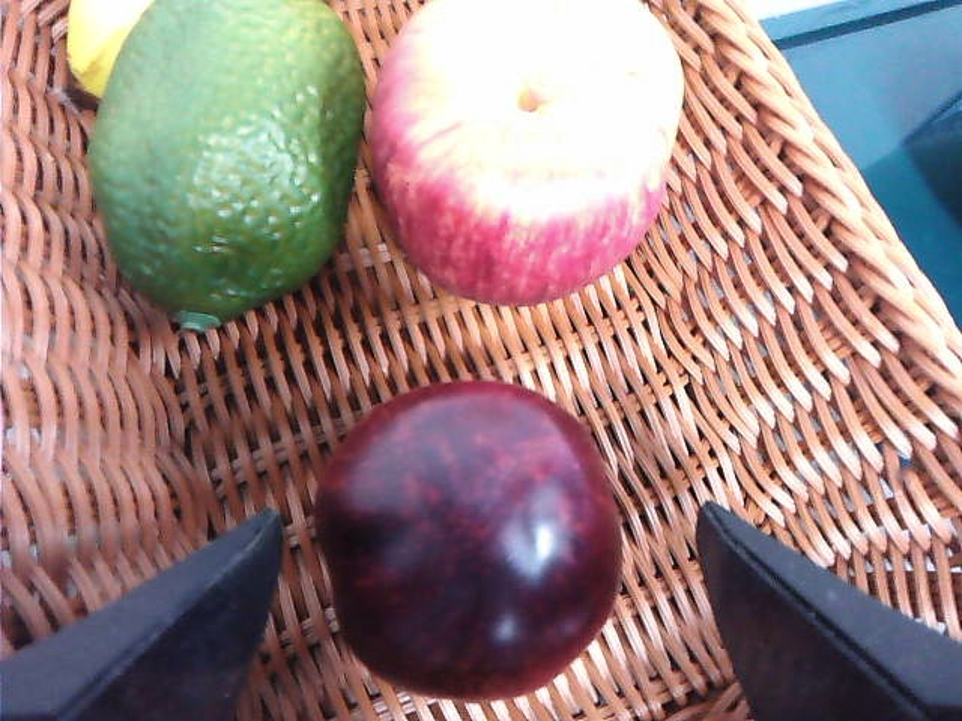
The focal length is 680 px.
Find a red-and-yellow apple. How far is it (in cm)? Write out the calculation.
Pixel: (525, 143)
Endpoints: (370, 153), (671, 153)
Size in the image = 671 - 370 = 301 px
Real size ~ 6.3 cm
Distance from the camera = focal length * real size / size in the image = 680 * 6.3 / 301 = 14.2 cm
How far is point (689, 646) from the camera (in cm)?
16.9
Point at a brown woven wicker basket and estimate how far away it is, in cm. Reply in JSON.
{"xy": [782, 374], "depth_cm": 16.7}
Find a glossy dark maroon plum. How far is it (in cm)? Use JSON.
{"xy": [469, 539], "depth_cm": 11.0}
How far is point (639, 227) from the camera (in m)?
0.144
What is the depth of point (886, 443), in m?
0.153
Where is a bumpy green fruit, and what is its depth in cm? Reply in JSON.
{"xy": [227, 149], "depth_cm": 14.0}
